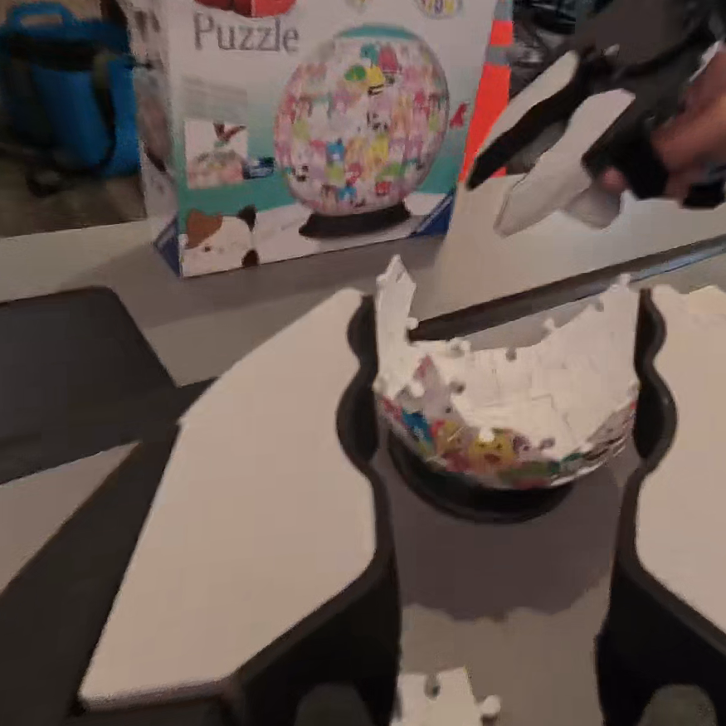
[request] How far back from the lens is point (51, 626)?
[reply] 7.5 cm.
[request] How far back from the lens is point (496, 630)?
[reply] 24.5 cm.
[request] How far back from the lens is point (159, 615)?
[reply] 7.4 cm.
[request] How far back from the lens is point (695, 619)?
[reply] 6.1 cm.
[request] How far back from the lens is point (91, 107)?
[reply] 180.6 cm.
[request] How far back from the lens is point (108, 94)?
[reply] 183.6 cm.
